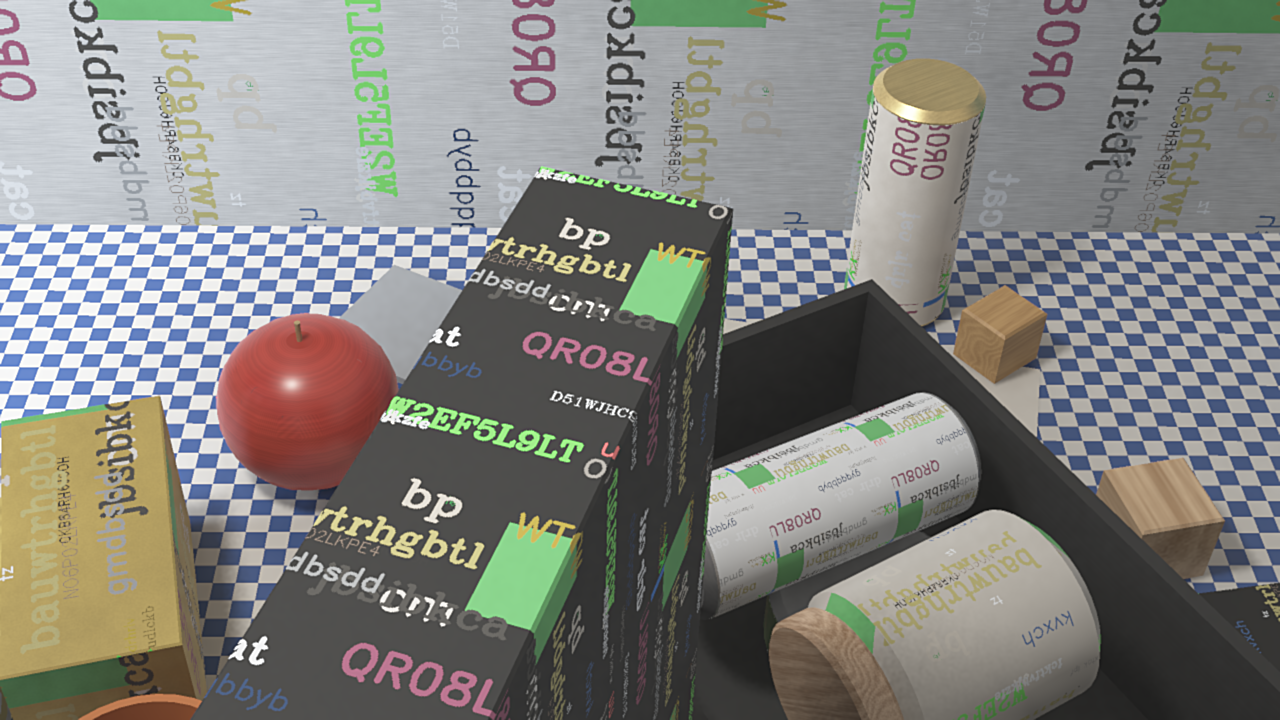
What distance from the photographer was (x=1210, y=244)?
907 millimetres

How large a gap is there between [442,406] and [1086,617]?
31.5cm

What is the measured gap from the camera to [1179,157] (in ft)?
3.77

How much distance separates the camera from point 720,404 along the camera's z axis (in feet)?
2.45

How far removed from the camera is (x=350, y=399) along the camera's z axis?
71.2cm

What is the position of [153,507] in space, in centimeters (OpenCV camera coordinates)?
(-18.8, 5.7, 63.8)

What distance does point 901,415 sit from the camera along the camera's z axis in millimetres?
671

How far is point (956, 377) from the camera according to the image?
71.1 centimetres

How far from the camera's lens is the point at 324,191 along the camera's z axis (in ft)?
3.78

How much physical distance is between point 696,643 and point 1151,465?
0.942 ft

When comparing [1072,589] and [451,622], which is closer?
[451,622]

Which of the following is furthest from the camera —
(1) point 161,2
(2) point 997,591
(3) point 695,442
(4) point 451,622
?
(1) point 161,2

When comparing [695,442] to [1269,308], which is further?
[1269,308]

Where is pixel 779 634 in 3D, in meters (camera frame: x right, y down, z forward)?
(0.050, 0.099, 0.596)

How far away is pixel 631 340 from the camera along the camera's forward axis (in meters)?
0.38

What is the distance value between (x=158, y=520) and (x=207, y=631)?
0.264ft

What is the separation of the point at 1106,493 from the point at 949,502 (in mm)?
98
